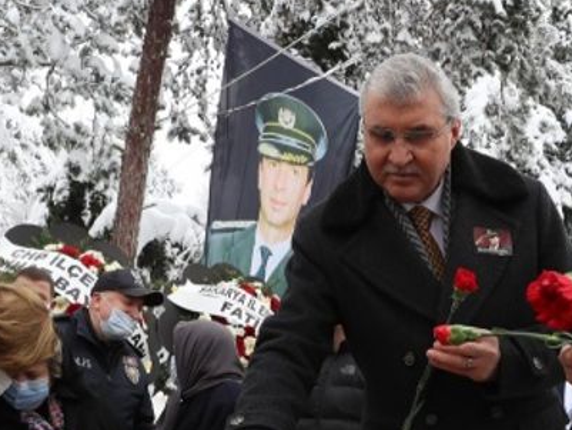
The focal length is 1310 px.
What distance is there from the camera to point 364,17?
48.8 feet

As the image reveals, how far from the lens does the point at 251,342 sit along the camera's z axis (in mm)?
7578

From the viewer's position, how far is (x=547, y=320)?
158cm

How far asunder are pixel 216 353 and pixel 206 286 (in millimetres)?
2699

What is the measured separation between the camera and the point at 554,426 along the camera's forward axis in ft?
9.86

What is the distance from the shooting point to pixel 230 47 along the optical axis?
1088 centimetres

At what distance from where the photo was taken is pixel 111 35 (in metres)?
15.9

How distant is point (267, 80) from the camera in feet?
34.5

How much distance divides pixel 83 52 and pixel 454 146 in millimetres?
13086

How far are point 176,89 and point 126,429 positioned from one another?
10808 mm

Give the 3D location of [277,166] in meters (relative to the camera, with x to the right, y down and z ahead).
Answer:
(-0.06, -0.38, 10.20)

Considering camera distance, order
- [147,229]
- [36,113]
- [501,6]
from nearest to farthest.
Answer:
1. [501,6]
2. [36,113]
3. [147,229]

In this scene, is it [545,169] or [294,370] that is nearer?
[294,370]

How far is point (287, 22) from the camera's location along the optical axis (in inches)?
647

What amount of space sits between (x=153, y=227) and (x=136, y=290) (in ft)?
47.6

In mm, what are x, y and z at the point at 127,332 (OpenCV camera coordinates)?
(-731, 543, 6137)

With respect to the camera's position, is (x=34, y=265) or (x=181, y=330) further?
(x=34, y=265)

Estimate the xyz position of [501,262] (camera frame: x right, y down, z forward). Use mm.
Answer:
(493, 107, 2968)

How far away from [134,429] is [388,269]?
335 centimetres

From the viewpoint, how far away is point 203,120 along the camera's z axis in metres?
16.6

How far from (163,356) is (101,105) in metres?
9.46

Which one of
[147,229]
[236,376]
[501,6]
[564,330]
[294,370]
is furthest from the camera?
[147,229]

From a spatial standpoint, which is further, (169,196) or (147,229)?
(169,196)
